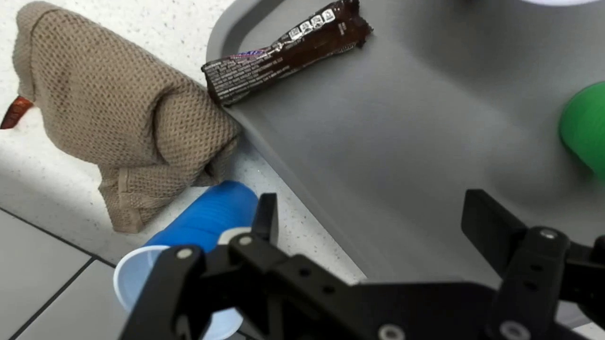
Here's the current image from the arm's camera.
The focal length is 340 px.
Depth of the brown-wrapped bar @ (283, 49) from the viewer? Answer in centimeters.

23.7 cm

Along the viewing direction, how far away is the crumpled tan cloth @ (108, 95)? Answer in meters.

0.251 m

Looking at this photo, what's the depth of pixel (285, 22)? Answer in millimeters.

260 mm

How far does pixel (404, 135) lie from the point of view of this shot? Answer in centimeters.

28.6 cm

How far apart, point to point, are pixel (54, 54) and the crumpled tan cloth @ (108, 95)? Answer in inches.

2.1 in

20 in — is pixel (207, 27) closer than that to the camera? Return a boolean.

true

